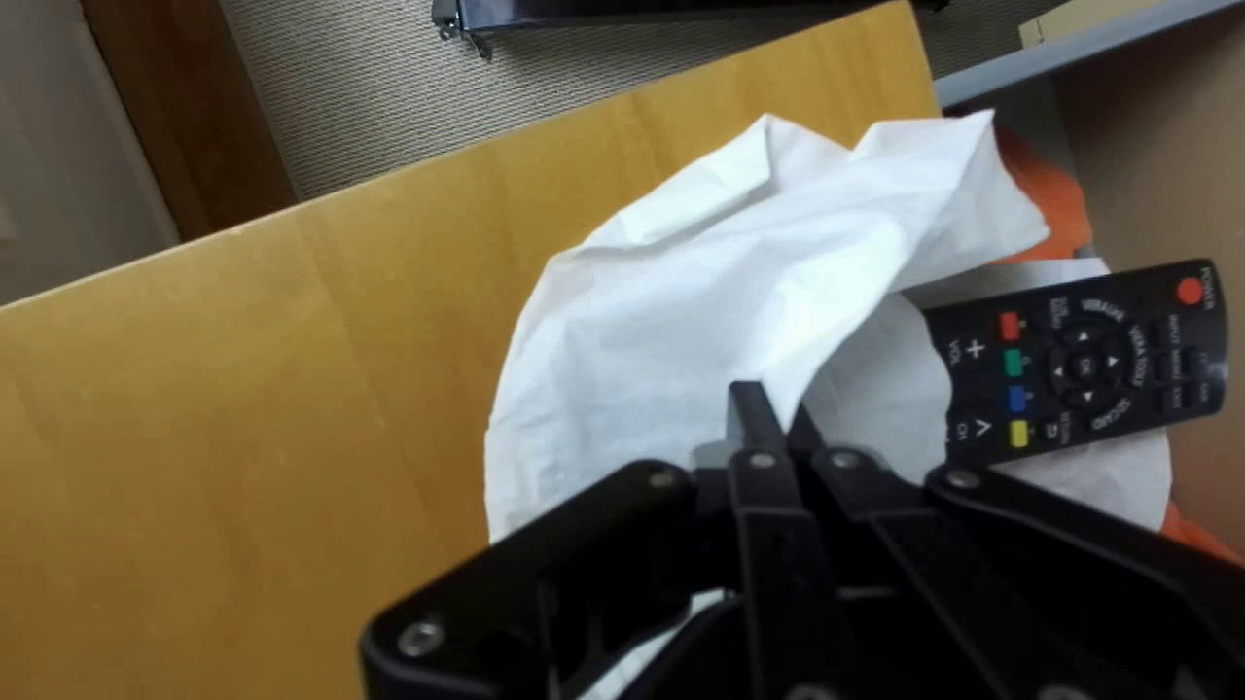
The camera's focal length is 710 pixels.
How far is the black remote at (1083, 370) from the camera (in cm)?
21.9
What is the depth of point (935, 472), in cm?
12.3
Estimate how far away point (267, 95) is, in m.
0.890
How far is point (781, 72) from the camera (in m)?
0.210
